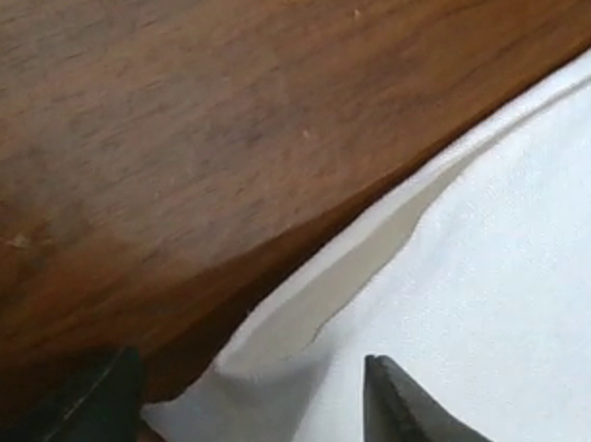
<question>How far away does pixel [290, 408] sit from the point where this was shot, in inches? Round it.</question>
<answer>7 in</answer>
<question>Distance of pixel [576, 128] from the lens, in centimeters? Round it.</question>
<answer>22 cm</answer>
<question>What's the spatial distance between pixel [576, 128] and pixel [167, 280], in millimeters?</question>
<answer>134 mm</answer>
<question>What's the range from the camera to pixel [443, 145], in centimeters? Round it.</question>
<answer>19 cm</answer>
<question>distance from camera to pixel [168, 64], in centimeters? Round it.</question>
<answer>14 cm</answer>
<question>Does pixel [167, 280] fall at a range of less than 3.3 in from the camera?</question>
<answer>no</answer>
